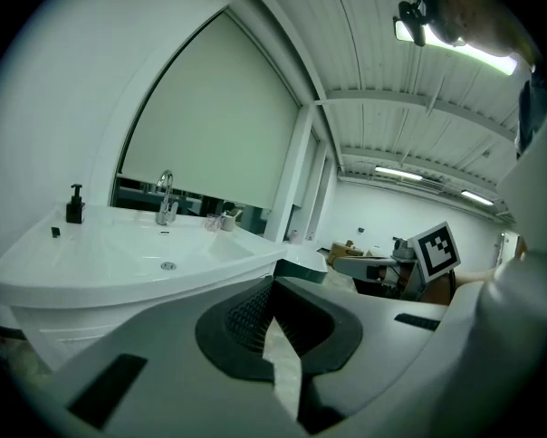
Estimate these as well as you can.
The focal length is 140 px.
### Depth-wise, which is further back, the point at (242, 148) or the point at (365, 190)?
The point at (365, 190)

### The point at (379, 195) or the point at (278, 226), which one's closer?
The point at (278, 226)

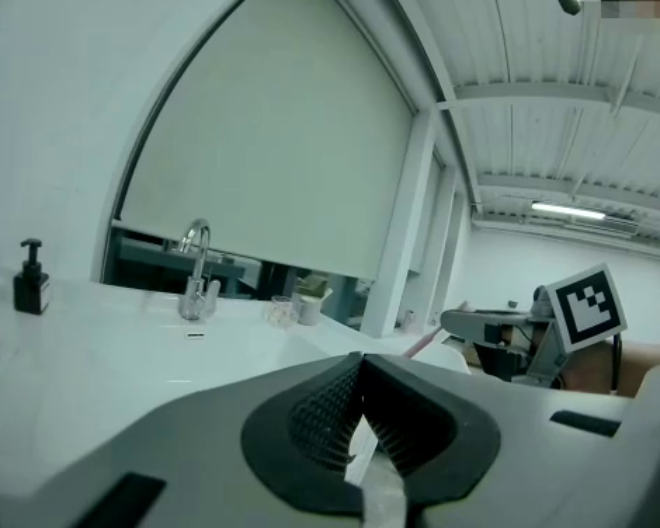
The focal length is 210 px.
### Depth-wise, which is further back, the point at (503, 152) or the point at (347, 365)?
The point at (503, 152)

### The point at (325, 125) or the point at (215, 198), which one's closer?
The point at (215, 198)

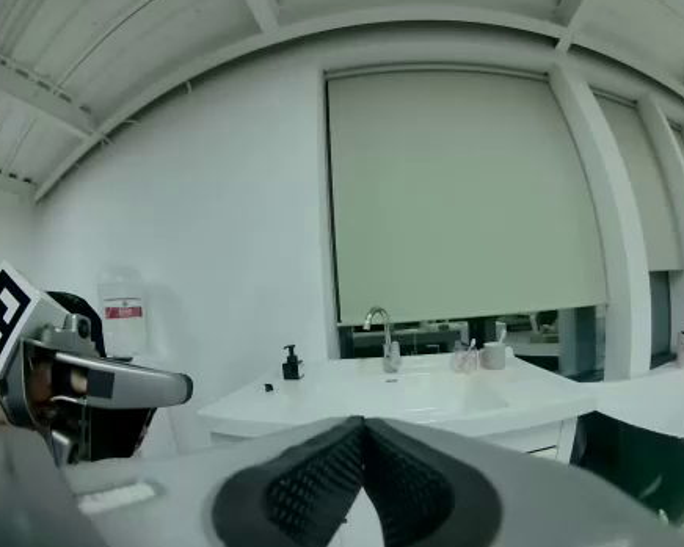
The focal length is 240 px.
### Depth-wise, which is further back, the point at (529, 254) or the point at (468, 442)?
The point at (529, 254)

### The point at (488, 438) or the point at (538, 174), which one's closer?
The point at (488, 438)

